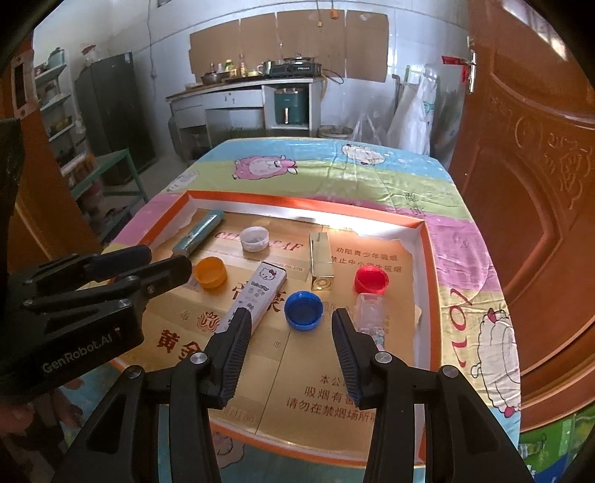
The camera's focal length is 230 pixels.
1. Give me the depth of the tin at (257, 294). (in millimetres) Number only.
184
2. Would a 50 mm slot accommodate the blue cap at (303, 309) widthwise?
yes
3. please estimate depth for the blue cap at (303, 309)
(in millimetres) Number only.
177
